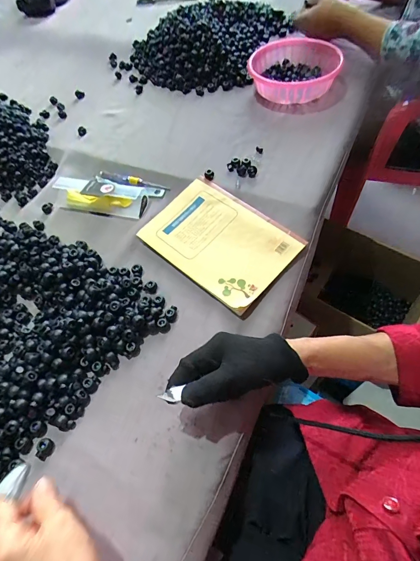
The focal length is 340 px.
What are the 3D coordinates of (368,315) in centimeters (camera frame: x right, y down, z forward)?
(44.7, 9.8, 95.4)

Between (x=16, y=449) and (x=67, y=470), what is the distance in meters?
0.060

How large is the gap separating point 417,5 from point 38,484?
1005 mm

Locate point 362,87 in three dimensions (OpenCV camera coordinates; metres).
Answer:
(0.302, -0.379, 0.666)

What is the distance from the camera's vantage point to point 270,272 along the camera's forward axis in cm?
44.6

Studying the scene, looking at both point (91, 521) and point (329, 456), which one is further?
point (329, 456)

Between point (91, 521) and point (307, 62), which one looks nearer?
point (91, 521)

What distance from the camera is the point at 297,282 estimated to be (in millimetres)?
457

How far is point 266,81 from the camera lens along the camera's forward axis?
60.7cm

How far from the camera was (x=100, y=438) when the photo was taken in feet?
1.223

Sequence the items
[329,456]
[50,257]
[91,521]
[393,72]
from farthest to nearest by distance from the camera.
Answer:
[393,72] > [50,257] > [329,456] > [91,521]

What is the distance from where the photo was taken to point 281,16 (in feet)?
2.703

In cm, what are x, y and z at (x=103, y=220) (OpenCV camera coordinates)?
(-17.4, -9.9, 55.4)

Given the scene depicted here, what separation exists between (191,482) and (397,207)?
4.923 feet

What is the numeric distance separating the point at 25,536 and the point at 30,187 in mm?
542

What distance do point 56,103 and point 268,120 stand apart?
1.522 ft

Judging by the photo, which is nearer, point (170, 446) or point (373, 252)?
point (170, 446)

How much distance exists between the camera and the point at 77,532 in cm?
26.6

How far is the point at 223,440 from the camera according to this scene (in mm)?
357

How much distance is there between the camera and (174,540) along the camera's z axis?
31.4 centimetres

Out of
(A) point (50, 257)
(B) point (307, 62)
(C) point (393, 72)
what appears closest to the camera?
(A) point (50, 257)

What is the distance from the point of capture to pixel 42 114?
71.2 centimetres

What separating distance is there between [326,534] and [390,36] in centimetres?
78.2
